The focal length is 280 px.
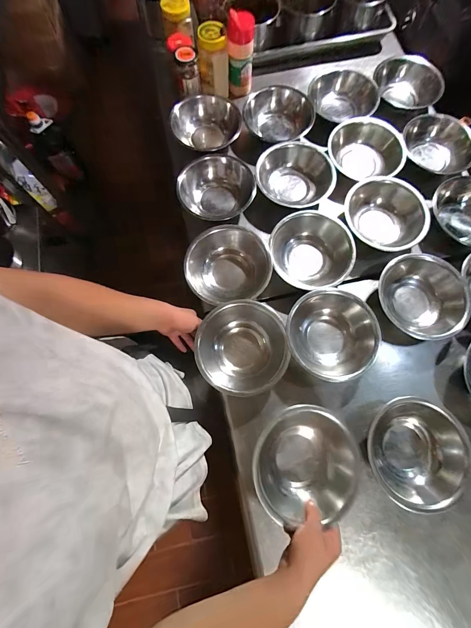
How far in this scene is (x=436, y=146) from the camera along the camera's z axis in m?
0.773

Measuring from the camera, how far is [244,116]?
802 mm

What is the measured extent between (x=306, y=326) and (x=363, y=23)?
0.996 meters

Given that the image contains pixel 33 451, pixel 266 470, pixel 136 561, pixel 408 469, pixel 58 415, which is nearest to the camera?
pixel 33 451

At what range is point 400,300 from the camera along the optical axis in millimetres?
682

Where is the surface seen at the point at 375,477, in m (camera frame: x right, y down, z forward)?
(0.287, 0.336, 0.577)

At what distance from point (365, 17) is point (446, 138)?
49.1cm

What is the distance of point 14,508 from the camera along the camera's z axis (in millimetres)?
184

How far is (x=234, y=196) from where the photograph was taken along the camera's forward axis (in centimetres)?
75.8

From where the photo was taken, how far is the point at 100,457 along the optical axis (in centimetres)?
29.7

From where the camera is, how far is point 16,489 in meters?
0.190

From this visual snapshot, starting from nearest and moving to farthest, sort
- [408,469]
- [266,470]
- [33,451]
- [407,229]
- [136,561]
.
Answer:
[33,451] → [136,561] → [266,470] → [408,469] → [407,229]

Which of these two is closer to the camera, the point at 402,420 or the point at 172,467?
the point at 172,467

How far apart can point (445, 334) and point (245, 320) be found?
43.0cm

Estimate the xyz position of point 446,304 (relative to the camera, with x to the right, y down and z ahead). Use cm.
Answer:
(45.0, -2.1, 59.8)

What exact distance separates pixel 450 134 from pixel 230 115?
1.941ft

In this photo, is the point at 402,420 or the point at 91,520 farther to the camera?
the point at 402,420

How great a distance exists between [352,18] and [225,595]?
1.443 metres

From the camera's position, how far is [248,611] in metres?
0.384

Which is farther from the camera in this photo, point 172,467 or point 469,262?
point 469,262

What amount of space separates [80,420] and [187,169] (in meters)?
0.632

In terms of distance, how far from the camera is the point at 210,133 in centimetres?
81.4

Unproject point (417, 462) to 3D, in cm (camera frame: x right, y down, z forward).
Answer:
(37.3, 30.4, 57.6)
